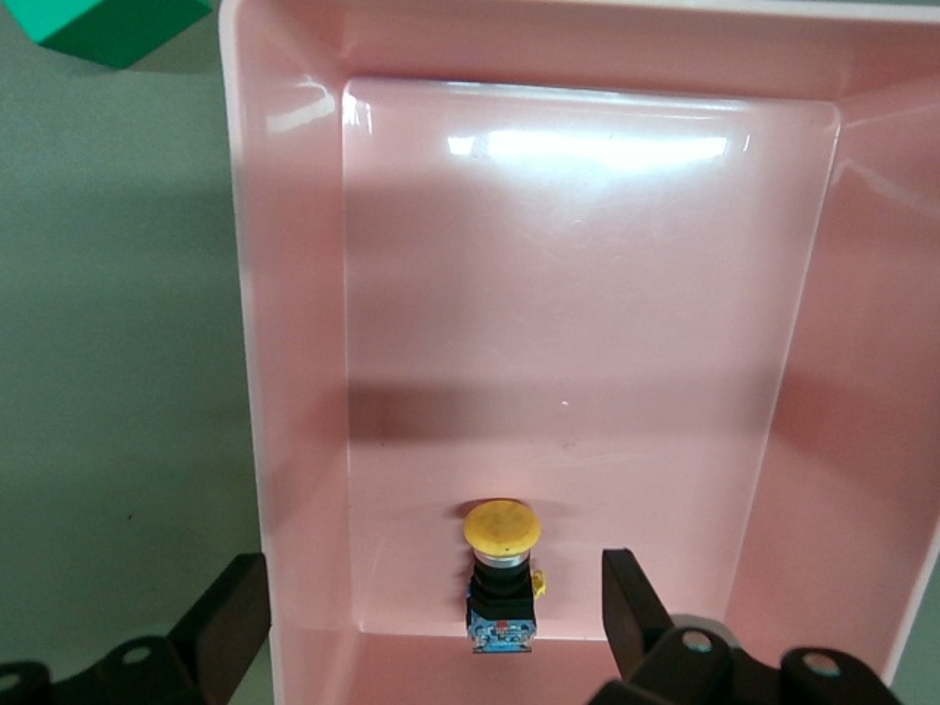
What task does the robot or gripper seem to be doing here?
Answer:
It seems to be picking up an item from a container or placing one into it.
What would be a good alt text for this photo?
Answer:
A yellow push-button switch in a pink bin, seen between two black gripper fingers.
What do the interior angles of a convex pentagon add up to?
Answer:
They add up to 540 degrees.
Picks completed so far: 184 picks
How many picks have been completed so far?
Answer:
184 picks
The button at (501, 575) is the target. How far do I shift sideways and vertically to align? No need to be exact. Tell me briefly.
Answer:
Slide 3 centimetres right and 6 centimetres down.
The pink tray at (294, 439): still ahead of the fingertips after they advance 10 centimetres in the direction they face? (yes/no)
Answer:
No.
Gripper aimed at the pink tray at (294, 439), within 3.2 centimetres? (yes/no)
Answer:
No.
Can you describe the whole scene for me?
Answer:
A glossy pink bin sits on a grey-green surface, with a yellow-topped push-button switch inside it near the lower edge. Two black gripper fingers reach in from the bottom of the view, one on each side of the switch. Part of a bright green object shows in the top left corner.
